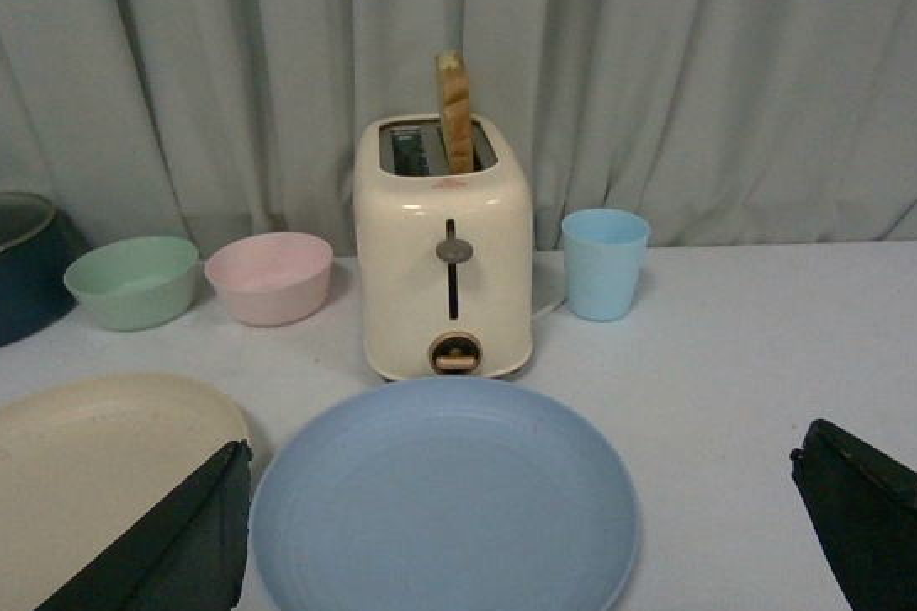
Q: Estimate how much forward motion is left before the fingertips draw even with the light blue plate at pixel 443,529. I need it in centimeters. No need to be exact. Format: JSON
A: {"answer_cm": 20}
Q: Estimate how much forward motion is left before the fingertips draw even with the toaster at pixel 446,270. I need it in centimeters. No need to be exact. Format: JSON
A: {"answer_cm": 33}
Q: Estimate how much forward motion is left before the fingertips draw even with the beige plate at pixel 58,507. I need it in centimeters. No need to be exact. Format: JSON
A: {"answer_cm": 22}
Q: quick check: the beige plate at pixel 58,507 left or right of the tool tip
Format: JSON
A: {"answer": "left"}
